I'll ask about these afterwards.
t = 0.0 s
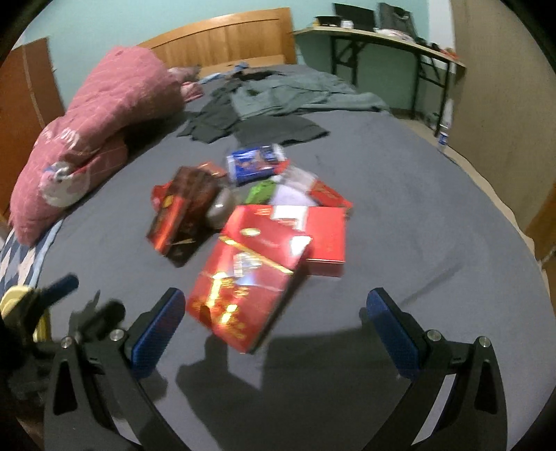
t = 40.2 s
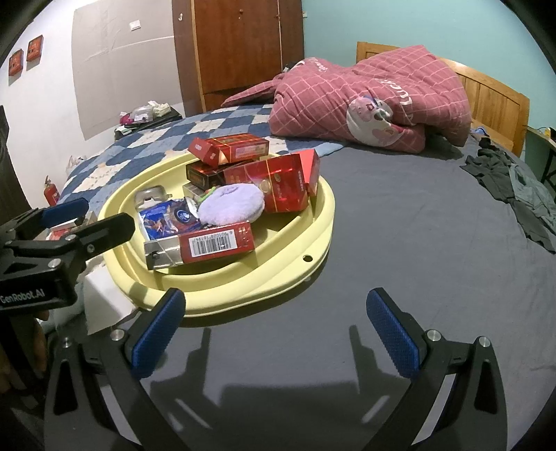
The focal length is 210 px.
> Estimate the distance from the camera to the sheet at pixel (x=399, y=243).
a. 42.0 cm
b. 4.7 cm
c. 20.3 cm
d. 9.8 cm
c
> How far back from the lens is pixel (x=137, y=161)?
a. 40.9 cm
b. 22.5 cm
a
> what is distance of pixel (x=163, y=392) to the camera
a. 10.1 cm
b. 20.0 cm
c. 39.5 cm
a
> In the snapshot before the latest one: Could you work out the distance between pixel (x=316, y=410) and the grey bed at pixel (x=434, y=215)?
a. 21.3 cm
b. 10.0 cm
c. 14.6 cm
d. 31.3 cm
a
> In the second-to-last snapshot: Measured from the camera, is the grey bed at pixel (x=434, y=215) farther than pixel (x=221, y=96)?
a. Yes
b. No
b
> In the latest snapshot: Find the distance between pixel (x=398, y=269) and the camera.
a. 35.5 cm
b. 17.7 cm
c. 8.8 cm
b
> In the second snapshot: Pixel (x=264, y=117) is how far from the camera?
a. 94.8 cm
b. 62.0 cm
b
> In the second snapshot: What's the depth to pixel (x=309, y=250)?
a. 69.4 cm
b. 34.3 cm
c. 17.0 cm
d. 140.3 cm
c
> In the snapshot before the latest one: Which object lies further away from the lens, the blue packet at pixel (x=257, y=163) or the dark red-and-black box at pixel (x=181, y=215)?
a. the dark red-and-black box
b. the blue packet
b
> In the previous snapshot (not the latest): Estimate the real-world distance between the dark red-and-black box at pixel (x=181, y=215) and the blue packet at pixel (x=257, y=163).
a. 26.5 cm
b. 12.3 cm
b
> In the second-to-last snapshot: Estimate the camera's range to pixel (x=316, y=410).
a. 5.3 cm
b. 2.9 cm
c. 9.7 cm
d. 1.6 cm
c
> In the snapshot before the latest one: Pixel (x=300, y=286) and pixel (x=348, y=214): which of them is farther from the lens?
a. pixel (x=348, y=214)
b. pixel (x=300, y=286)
a
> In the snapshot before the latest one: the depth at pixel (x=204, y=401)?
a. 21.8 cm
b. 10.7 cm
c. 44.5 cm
b
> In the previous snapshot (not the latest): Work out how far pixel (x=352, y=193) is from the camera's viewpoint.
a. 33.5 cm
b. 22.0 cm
b
